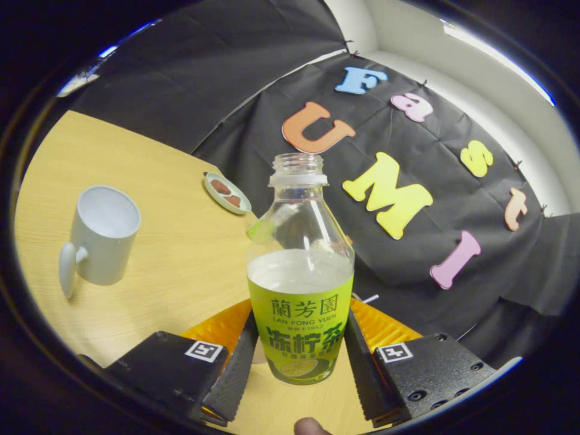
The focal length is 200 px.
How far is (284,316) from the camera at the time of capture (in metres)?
0.09

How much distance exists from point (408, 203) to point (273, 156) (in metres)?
0.58

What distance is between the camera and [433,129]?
1.986 ft

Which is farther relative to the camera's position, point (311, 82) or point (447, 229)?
point (311, 82)

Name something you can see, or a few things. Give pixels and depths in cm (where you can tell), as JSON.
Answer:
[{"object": "white cup", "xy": [99, 235]}, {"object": "desk", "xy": [172, 254], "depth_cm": 28.5}, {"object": "bottle", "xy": [299, 272], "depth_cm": 8.7}, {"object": "small round coaster", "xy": [227, 193]}]

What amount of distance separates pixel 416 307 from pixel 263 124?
1117 mm

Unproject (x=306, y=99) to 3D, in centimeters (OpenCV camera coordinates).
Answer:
(6.9, -67.4, 79.2)

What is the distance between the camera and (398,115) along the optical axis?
659 millimetres

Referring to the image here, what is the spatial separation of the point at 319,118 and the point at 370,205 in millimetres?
500

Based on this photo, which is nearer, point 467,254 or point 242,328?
point 242,328

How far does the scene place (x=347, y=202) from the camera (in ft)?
2.28

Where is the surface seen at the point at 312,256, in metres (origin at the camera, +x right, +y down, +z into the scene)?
(0.010, 0.021, 0.089)

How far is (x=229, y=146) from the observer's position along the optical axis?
2.838 feet

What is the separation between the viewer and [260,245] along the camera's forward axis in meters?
0.10

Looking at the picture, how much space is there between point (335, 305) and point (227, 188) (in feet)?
2.22

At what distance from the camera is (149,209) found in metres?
0.32

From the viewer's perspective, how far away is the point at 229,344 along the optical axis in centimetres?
7.1

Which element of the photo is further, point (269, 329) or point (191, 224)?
point (191, 224)
